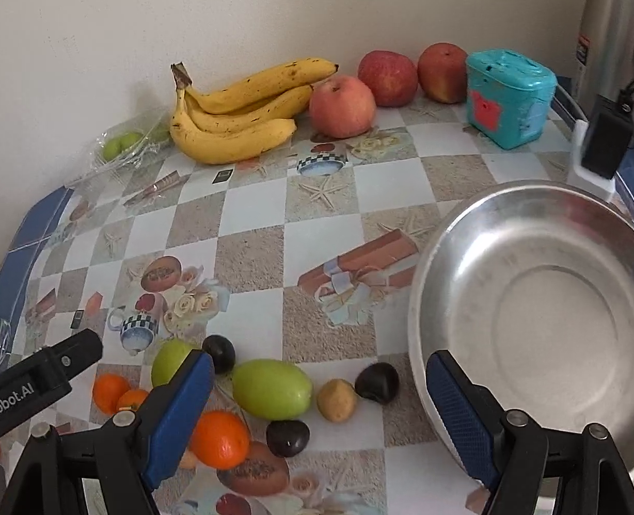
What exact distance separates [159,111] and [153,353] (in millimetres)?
374

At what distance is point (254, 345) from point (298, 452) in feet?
0.283

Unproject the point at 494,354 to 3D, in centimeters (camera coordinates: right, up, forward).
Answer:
(11.7, -6.3, 17.7)

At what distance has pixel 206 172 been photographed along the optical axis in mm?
359

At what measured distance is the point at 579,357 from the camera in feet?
0.510

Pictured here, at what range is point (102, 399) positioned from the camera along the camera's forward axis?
0.190 metres

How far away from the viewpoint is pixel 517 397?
0.157 metres

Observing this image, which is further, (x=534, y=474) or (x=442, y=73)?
(x=442, y=73)

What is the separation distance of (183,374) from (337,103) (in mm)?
286

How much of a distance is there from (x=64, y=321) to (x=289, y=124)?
1.167ft

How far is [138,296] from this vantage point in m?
0.277

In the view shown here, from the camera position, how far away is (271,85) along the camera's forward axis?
0.338 m

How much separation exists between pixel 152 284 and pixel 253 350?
136 millimetres

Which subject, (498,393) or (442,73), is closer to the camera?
(498,393)

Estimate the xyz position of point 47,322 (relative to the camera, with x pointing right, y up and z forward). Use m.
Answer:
(-0.353, -0.081, 0.297)

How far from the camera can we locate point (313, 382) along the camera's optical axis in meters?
0.199

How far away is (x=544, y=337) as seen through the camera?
0.565 ft

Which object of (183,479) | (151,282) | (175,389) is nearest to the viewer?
(175,389)

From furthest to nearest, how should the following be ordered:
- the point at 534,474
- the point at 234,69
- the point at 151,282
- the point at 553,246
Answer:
the point at 234,69 > the point at 151,282 > the point at 553,246 > the point at 534,474

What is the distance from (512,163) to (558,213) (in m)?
0.083

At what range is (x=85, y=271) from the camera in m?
0.321

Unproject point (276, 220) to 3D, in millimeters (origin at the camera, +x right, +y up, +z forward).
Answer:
(-36, 34, 281)

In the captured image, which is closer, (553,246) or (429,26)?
(553,246)
